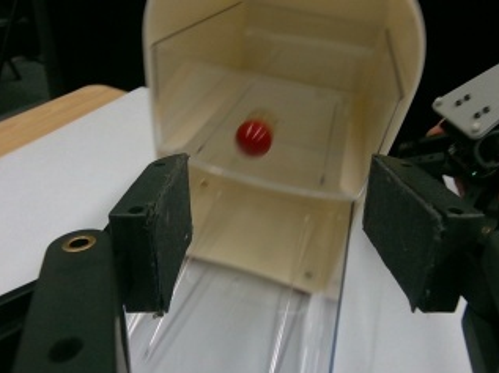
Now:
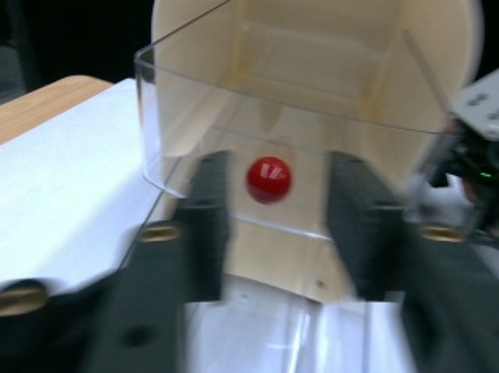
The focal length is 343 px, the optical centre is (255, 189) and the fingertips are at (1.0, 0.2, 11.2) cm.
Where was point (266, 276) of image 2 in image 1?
[255, 265]
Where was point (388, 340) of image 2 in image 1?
[367, 329]
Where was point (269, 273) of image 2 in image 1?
[259, 262]
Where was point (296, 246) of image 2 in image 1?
[289, 235]
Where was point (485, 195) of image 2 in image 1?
[475, 194]
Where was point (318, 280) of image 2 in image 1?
[307, 272]
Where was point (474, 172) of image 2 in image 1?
[465, 172]
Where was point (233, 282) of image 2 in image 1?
[221, 270]
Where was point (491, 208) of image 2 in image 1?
[482, 206]
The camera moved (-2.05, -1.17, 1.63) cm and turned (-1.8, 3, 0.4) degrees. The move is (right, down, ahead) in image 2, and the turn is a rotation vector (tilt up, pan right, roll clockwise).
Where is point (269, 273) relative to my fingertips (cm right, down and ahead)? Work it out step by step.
Same point in image 1: (259, 262)
Lens distortion: small
Without the rotation = (259, 262) rotated by (1.8, -3, -0.4) degrees = (242, 251)
Parallax in x = 242 - 269 = -27 px
Pixels from centre = 242 - 255 = -13 px
Depth = (focal length × move right - pixels from centre × move ahead) / parallax = (343 × (-2.05) - (-13) × 1.63) / (-27) = (-703.15 - (-21.19)) / (-27) = -681.96 / (-27) = 25.3 cm
Right of the camera = (x - centre x) × depth / focal length = (269 - 255) × 25.3 / 343 = 1.0 cm
Down from the camera = (y - centre y) × depth / focal length = (273 - 189) × 25.3 / 343 = 6.2 cm
From the fingertips = (right, down, depth) - fingertips = (1.0, 6.2, 25.3) - (1.0, 0.2, 11.2) = (0.0, 6.0, 14.1) cm
Would the fingertips close on that exact spot? no
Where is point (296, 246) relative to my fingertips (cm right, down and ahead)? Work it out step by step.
Same point in image 1: (289, 235)
Lens distortion: small
Without the rotation = (289, 235) rotated by (1.8, -3, -0.4) degrees = (271, 224)
Parallax in x = 271 - 296 = -25 px
Pixels from centre = 271 - 255 = 16 px
Depth = (focal length × move right - pixels from centre × move ahead) / parallax = (343 × (-2.05) - 16 × 1.63) / (-25) = (-703.15 - 26.08) / (-25) = -729.23 / (-25) = 29.2 cm
Right of the camera = (x - centre x) × depth / focal length = (296 - 255) × 29.2 / 343 = 3.5 cm
Down from the camera = (y - centre y) × depth / focal length = (246 - 189) × 29.2 / 343 = 4.9 cm
From the fingertips = (right, down, depth) - fingertips = (3.5, 4.9, 29.2) - (1.0, 0.2, 11.2) = (2.5, 4.7, 18.0) cm
Would the fingertips close on that exact spot? no
